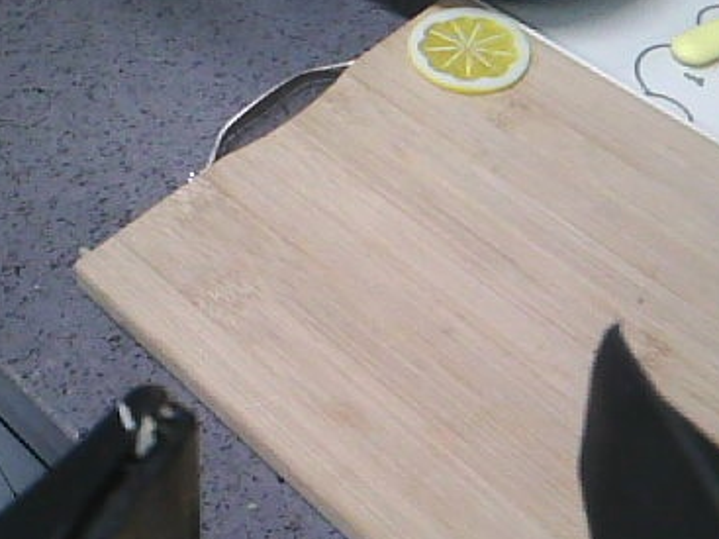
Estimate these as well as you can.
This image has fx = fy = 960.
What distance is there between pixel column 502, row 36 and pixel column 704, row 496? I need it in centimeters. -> The vector from pixel column 502, row 36 to pixel column 704, row 496 has a length of 39.9 centimetres.
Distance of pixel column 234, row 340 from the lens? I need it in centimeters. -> The estimated depth of pixel column 234, row 340 from the camera is 36.2 centimetres.
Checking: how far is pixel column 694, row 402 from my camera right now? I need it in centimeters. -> The estimated depth of pixel column 694, row 402 from the camera is 35.6 centimetres.
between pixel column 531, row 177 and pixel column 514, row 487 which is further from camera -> When pixel column 531, row 177 and pixel column 514, row 487 are compared by camera distance, the farther is pixel column 531, row 177.
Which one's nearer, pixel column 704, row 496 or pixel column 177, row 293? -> Depth-wise, of pixel column 704, row 496 and pixel column 177, row 293, the nearer is pixel column 704, row 496.
